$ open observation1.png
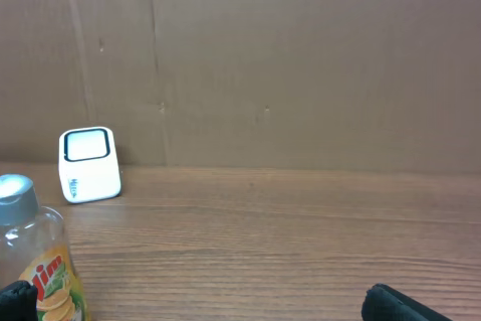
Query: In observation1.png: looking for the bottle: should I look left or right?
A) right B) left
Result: B
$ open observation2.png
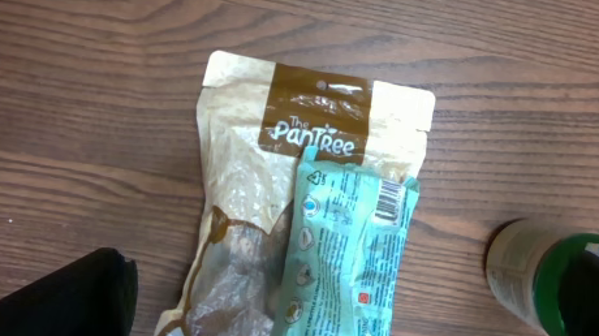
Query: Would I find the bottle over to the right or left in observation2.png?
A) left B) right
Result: B
